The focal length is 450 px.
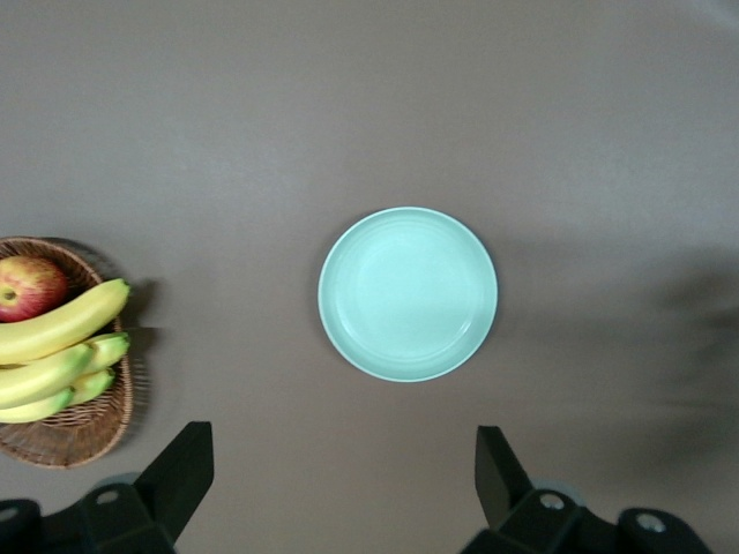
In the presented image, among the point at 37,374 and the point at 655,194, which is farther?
the point at 655,194

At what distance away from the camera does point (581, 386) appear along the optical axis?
1.766ft

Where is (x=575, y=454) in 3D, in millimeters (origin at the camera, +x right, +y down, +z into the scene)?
(252, 214, 553)

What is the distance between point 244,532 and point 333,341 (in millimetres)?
300

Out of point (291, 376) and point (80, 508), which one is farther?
point (291, 376)

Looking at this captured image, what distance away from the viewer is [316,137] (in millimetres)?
497

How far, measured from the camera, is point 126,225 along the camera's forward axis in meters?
0.52

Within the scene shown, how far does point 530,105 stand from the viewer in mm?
487

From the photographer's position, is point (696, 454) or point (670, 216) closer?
point (670, 216)

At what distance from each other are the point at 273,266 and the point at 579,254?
354 mm

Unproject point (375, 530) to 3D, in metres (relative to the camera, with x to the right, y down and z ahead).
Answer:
(0.003, 0.322, 0.577)

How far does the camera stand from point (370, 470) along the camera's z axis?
1.847 feet

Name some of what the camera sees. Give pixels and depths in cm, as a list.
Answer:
- brown wicker basket (81,421): 54.9 cm

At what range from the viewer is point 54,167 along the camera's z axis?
19.96 inches

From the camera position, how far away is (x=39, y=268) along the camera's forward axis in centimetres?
47.2

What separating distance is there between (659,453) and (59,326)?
2.312 feet

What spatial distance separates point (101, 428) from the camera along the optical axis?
541 mm

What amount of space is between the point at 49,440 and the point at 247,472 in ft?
0.80
